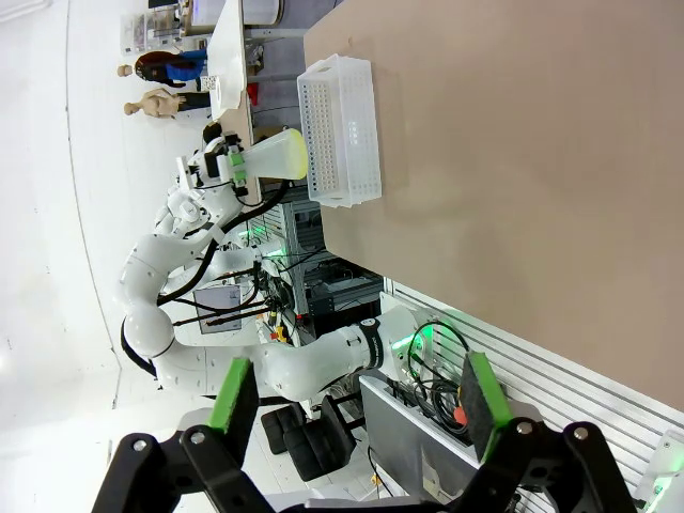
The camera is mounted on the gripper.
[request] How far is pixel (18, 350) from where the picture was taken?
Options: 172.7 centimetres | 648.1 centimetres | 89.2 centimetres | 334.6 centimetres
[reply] 334.6 centimetres
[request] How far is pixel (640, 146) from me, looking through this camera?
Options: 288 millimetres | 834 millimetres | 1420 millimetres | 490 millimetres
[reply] 288 millimetres
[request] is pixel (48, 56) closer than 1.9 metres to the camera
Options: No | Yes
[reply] No
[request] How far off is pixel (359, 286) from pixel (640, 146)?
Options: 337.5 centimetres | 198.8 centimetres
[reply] 198.8 centimetres
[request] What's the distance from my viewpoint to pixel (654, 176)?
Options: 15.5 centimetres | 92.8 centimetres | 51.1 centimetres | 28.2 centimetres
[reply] 28.2 centimetres
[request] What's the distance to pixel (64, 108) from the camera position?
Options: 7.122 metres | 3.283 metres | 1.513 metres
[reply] 3.283 metres
